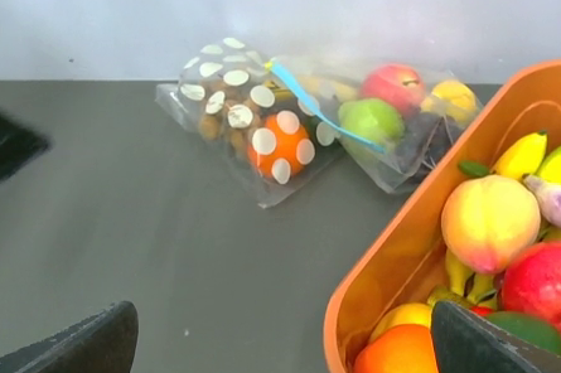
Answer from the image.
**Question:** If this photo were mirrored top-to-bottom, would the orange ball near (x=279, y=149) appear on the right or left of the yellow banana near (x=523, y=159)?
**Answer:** Left.

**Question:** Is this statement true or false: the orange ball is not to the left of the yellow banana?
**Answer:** False.

